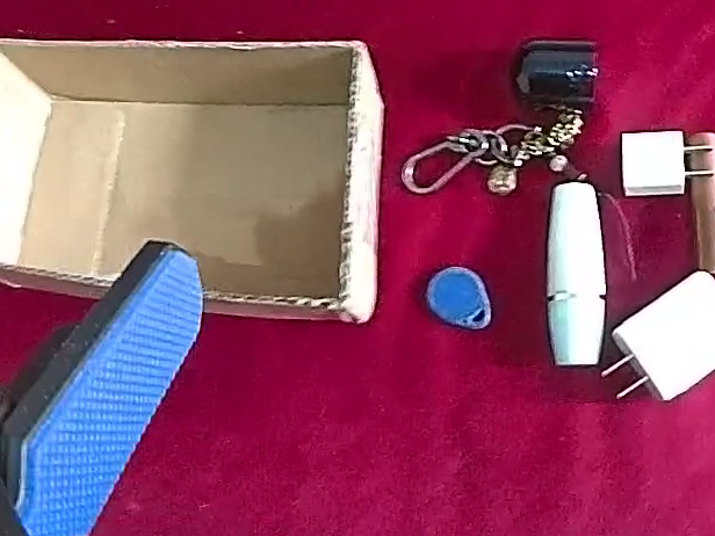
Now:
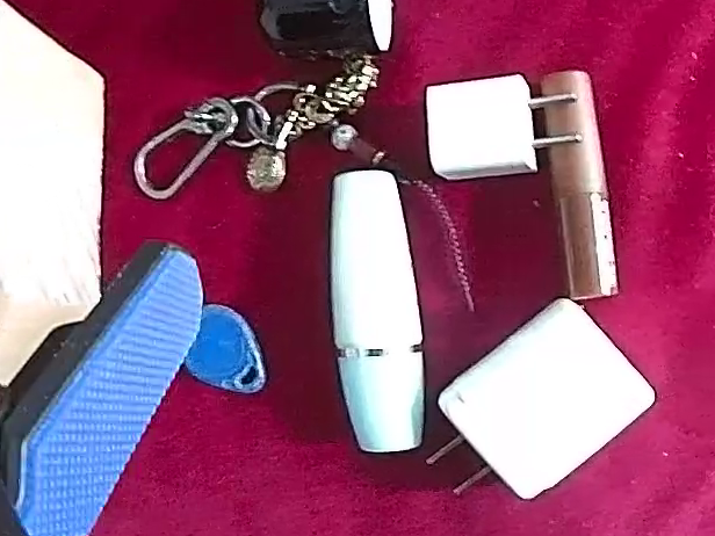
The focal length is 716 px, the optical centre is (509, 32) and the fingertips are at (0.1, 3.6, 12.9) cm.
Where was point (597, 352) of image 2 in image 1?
out of view
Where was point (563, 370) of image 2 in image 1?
[696, 314]
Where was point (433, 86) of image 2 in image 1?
[625, 133]
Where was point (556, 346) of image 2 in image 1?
[693, 297]
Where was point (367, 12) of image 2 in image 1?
[591, 82]
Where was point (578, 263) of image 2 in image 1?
[706, 251]
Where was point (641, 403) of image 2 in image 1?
out of view
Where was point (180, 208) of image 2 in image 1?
[436, 201]
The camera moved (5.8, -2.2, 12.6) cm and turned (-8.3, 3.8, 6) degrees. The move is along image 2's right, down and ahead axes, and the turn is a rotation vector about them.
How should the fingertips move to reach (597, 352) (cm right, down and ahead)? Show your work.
Same point in image 1: out of view, so can't triangulate
Estimated depth: about 19.3 cm
Right of the camera: about 2.6 cm
Down from the camera: about 9.3 cm
Offset = (right, down, depth) - fingertips = (2.6, 9.3, 19.3) - (0.1, 3.6, 12.9) = (2.5, 5.7, 6.4) cm
Between the fingers? no
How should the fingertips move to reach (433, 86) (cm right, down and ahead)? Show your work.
Same point in image 1: (625, 133)
Lens distortion: small
Without the rotation = (625, 133) rotated by (8.3, -3.8, -6) degrees = (580, 18)
Shift in x = 580 - 433 = 147 px
Pixels from centre = 580 - 509 = 71 px
Depth = (focal length * move right - pixels from centre * move ahead) / shift = (716 * 5.8 - 71 * 12.6) / 147 = (4152.8 - 894.6) / 147 = 3258.2 / 147 = 22.2 cm
Right of the camera = (x - centre x) * depth / focal length = (433 - 509) * 22.2 / 716 = -2.4 cm
Down from the camera = (y - centre y) * depth / focal length = (86 - 32) * 22.2 / 716 = 1.7 cm
Offset = (right, down, depth) - fingertips = (-2.4, 1.7, 22.2) - (0.1, 3.6, 12.9) = (-2.5, -1.9, 9.3) cm
Between the fingers? no
